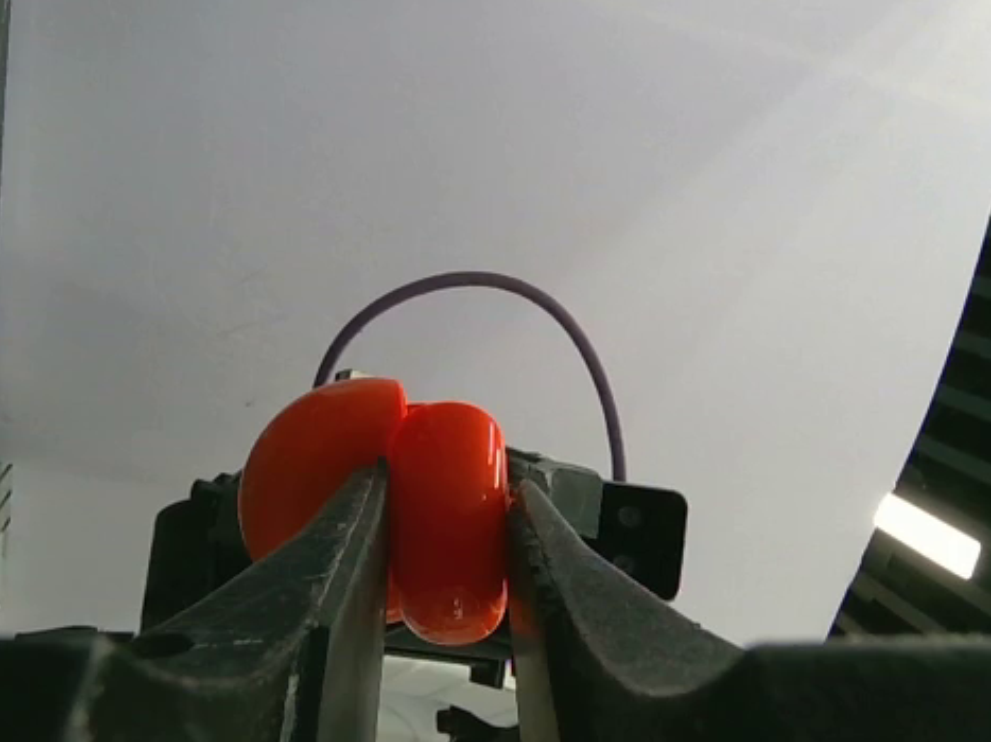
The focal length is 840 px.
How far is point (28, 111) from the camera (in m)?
0.66
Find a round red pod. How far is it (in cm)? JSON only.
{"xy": [450, 467], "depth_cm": 13.8}
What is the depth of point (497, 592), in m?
0.14
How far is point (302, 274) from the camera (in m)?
0.75
